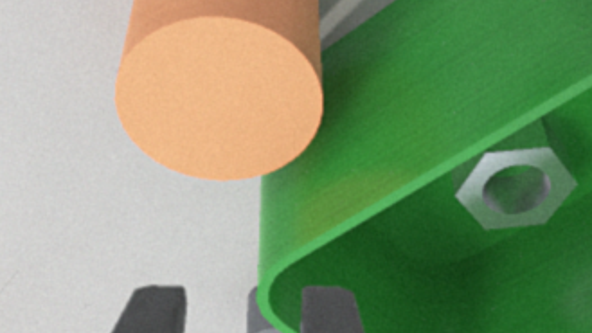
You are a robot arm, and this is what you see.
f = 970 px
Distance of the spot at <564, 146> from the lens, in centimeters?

30.2cm

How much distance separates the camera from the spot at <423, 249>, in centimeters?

33.5cm

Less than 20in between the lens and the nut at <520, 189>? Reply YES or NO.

YES

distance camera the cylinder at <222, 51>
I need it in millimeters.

224mm

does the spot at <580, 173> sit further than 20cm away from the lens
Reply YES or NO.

YES

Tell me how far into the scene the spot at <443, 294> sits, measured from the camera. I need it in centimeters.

33.0cm

